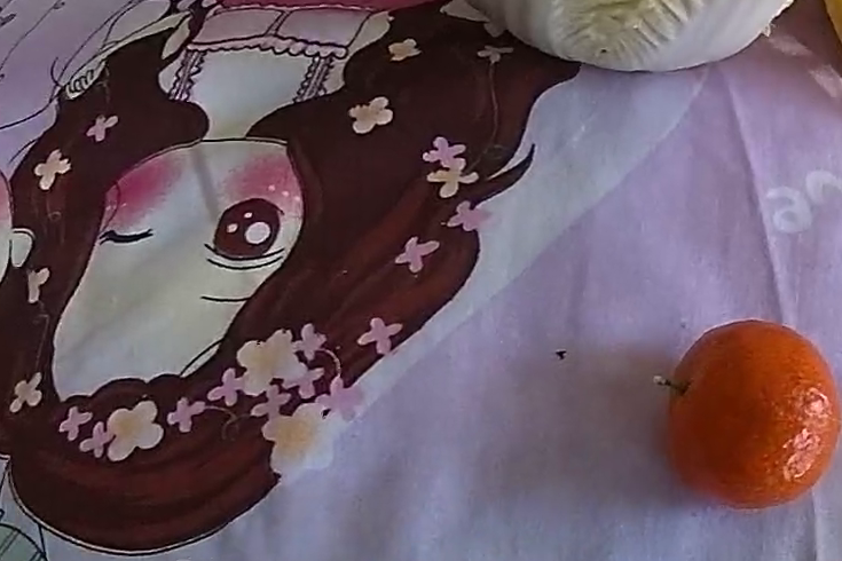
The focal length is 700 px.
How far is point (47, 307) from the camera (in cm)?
18.0
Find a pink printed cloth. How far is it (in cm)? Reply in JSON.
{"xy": [168, 228], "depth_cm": 18.6}
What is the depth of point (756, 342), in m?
0.138
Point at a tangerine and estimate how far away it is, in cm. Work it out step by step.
Location: (754, 398)
Edges: (752, 320), (756, 507)
Span in pixels = sqrt((756 - 752)^2 + (507 - 320)^2) = 187 px
Real span ≈ 3.9 cm
Depth = focal length * real span / span in pixels = 700 * 3.9 / 187 = 14.6 cm
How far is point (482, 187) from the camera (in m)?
0.186
